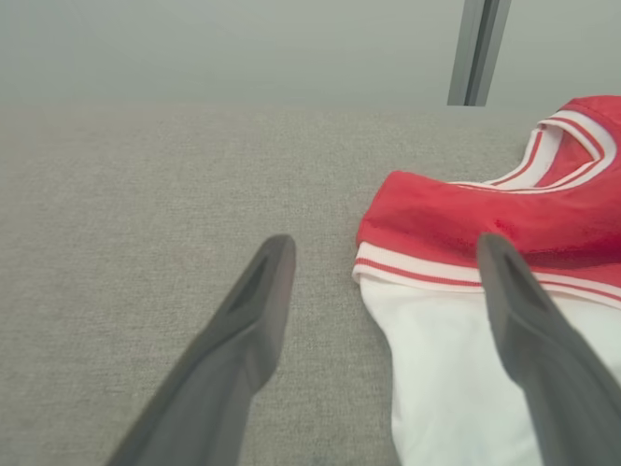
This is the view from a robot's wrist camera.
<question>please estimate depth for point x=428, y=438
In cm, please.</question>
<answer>Looks like 14.5 cm.</answer>
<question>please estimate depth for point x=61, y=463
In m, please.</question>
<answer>I'd estimate 0.165 m.</answer>
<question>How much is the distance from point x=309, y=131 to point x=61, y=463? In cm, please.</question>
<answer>It comes to 25.5 cm.</answer>
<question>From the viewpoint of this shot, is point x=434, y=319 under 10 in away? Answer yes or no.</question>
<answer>yes</answer>
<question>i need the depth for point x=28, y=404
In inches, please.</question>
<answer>Somewhere near 7.1 in.</answer>
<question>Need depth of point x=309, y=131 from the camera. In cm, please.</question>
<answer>35.3 cm from the camera.</answer>
